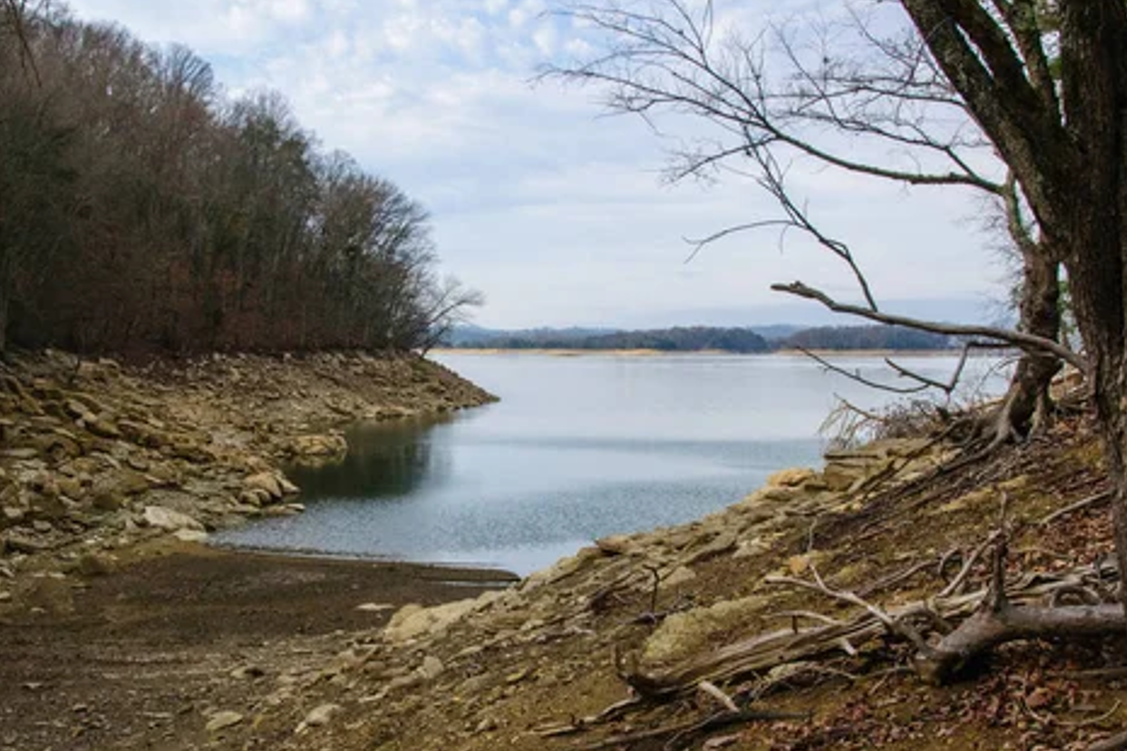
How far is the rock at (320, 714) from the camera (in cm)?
732.8
